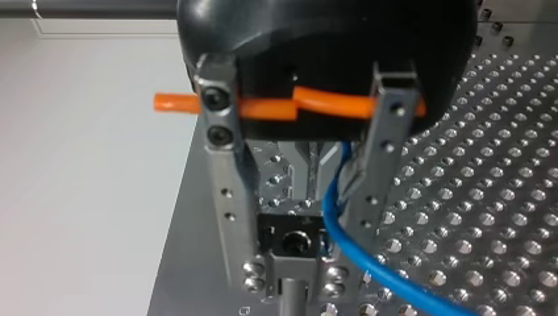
distance from camera to the spot at pixel (x=8, y=132) (cm)	32.3
the spot at pixel (x=504, y=55) depth estimate (cm)	37.7
camera range to the spot at pixel (x=496, y=208) (cm)	25.5
the spot at pixel (x=257, y=146) range from camera (cm)	29.0
